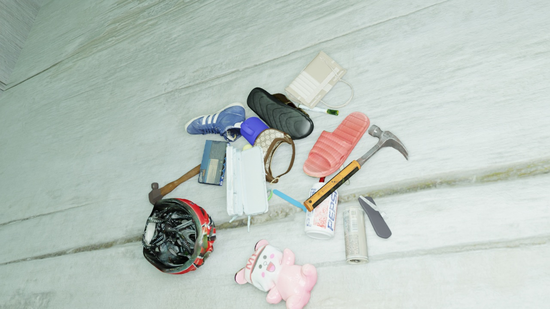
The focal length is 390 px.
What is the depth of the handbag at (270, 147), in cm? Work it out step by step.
Edge pixels: (267, 128), (285, 174)
True size parallel to the image plane ≈ 14.9 cm
Apparent size = sqrt((285 - 267)^2 + (174 - 128)^2) = 49 px
Depth = focal length * true size / apparent size = 390 * 14.9 / 49 = 118.6 cm
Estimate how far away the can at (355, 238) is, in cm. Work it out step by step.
Edge pixels: (352, 206), (357, 264)
True size parallel to the image plane ≈ 14.4 cm
Apparent size = sqrt((357 - 352)^2 + (264 - 206)^2) = 58 px
Depth = focal length * true size / apparent size = 390 * 14.4 / 58 = 96.8 cm
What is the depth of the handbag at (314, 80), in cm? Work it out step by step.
Edge pixels: (331, 58), (292, 101)
True size parallel to the image plane ≈ 18.4 cm
Apparent size = sqrt((331 - 292)^2 + (101 - 58)^2) = 58 px
Depth = focal length * true size / apparent size = 390 * 18.4 / 58 = 123.7 cm
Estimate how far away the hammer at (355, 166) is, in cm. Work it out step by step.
Edge pixels: (303, 203), (406, 148)
True size parallel to the image plane ≈ 29.9 cm
Apparent size = sqrt((406 - 303)^2 + (203 - 148)^2) = 117 px
Depth = focal length * true size / apparent size = 390 * 29.9 / 117 = 99.7 cm
